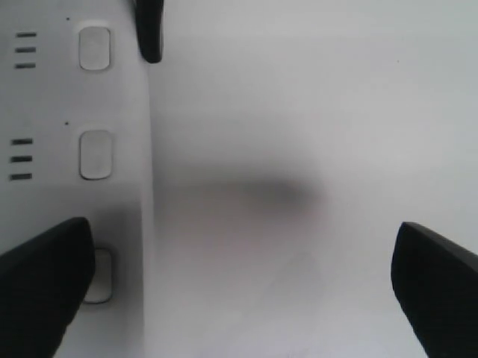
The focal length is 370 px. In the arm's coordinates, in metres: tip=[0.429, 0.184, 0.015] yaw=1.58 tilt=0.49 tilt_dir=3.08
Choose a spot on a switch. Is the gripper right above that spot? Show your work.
Switch: pixel (100, 277)
Spot straight below the gripper: (237, 255)
Gap right in the picture ≈ -0.045 m
Gap up in the picture ≈ -0.004 m
Picture right, in the arm's axes = (cos(yaw), sin(yaw)) = (cos(1.58), sin(1.58)) = (-0.009, 1.000)
Picture up, in the arm's axes = (-sin(yaw), cos(yaw)) = (-1.000, -0.009)
Move = gap right × picture right + gap up × picture up = -0.045 × (-0.009, 1.000) + (-0.004) × (-1.000, -0.009) = (0.004, -0.045) m
Goal = tip + move = (0.429, 0.184) + (0.004, -0.045) = (0.433, 0.139) m
Distance to move = √(0.004² + (-0.045)²) = 0.045 m
Lined up (within 0.02 m)? 0.045 ≥ 0.02, so no
